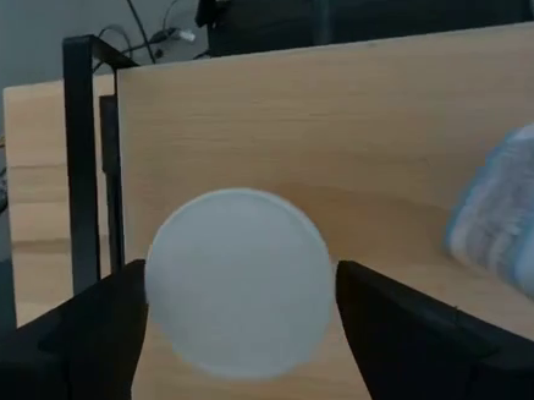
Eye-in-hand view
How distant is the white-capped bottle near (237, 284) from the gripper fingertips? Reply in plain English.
The gap between the jaw tips and the white-capped bottle near (237, 284) is about 1.6 centimeters.
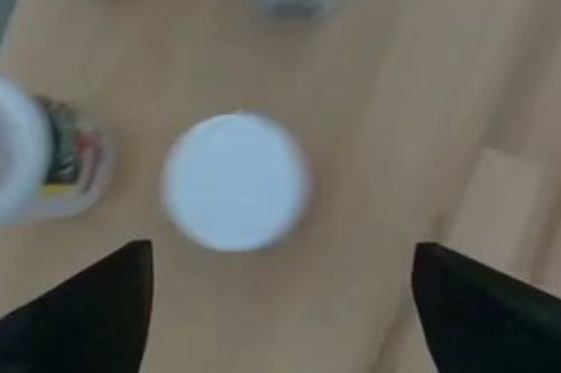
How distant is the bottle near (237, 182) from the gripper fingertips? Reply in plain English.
The gap between the jaw tips and the bottle near (237, 182) is about 4.1 centimeters.
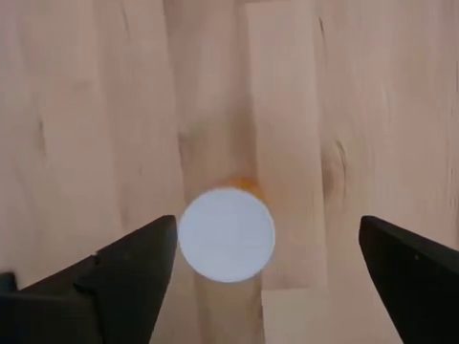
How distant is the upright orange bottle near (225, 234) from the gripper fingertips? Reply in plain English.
The gap between the jaw tips and the upright orange bottle near (225, 234) is about 4.0 centimeters.
